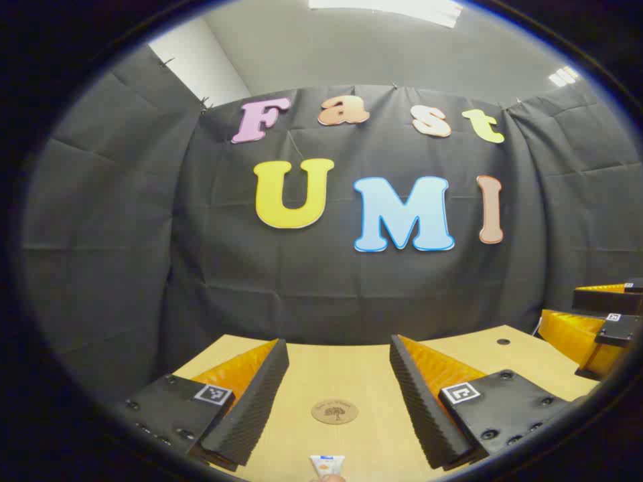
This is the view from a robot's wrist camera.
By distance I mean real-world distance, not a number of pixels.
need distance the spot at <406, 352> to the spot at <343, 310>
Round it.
78 cm

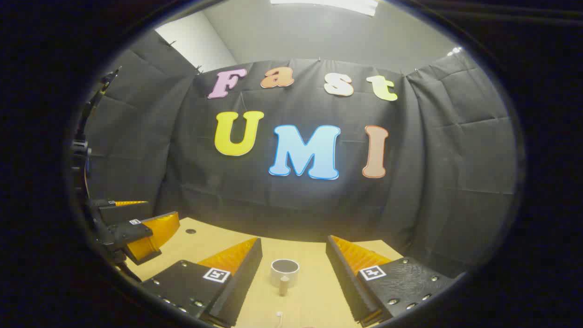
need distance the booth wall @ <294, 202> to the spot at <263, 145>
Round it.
37 cm

